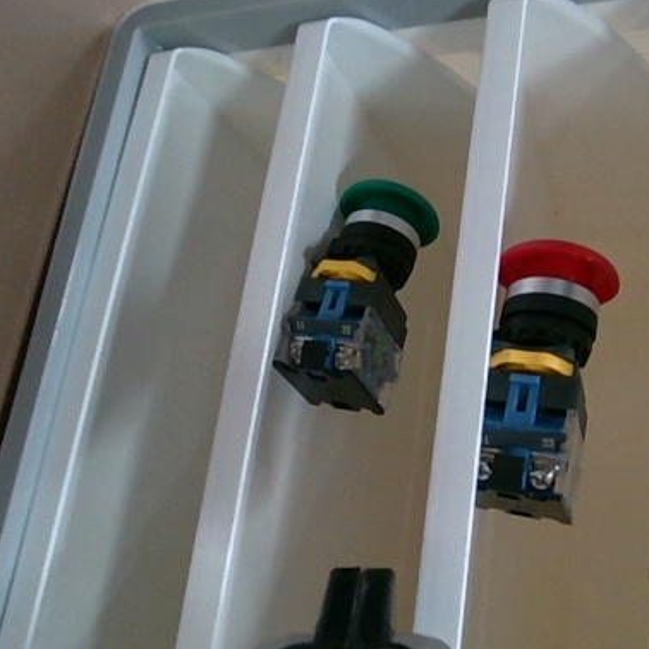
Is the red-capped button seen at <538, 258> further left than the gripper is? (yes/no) No
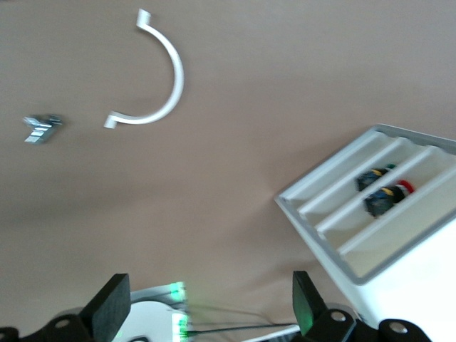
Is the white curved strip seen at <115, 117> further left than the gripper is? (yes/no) Yes
